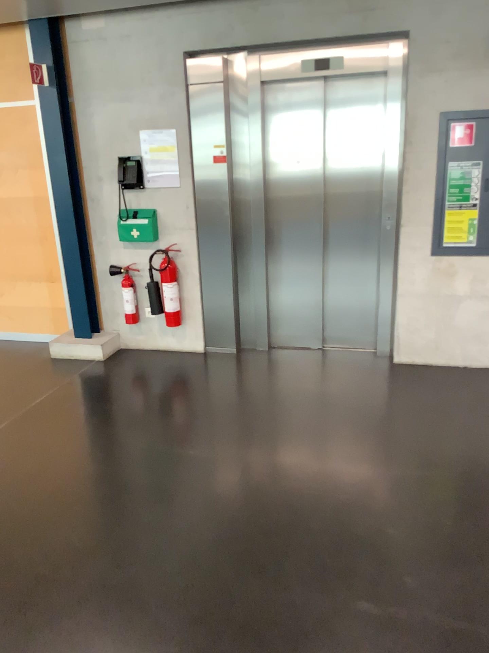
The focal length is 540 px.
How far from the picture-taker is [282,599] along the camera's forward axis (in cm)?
200

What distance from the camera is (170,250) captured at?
439 cm

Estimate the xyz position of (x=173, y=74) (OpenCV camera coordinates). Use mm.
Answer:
(-518, -1807, 3973)

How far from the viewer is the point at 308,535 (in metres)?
2.33

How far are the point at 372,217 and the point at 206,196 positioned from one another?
4.26ft

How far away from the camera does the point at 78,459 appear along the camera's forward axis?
3.02m

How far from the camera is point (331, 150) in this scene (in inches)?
162

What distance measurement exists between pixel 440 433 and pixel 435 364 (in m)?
1.10

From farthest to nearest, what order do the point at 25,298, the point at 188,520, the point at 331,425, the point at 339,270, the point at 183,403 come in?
1. the point at 25,298
2. the point at 339,270
3. the point at 183,403
4. the point at 331,425
5. the point at 188,520

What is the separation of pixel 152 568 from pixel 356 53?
339 cm

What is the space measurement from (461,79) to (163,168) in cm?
219

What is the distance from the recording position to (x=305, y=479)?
2736mm

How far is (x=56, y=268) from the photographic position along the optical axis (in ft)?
15.3

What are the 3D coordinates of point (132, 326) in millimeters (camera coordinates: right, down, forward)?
(-966, 62, 4688)

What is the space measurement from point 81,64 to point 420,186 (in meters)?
2.70

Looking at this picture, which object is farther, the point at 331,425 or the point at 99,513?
the point at 331,425

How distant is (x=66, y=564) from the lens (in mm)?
2232

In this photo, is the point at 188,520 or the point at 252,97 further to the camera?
the point at 252,97

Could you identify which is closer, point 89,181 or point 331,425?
point 331,425

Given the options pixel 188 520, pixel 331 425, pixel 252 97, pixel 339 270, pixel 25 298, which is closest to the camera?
pixel 188 520

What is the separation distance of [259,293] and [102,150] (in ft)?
5.59

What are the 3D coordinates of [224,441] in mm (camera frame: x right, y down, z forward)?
(-113, 711, 3145)

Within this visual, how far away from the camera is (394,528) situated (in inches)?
92.9
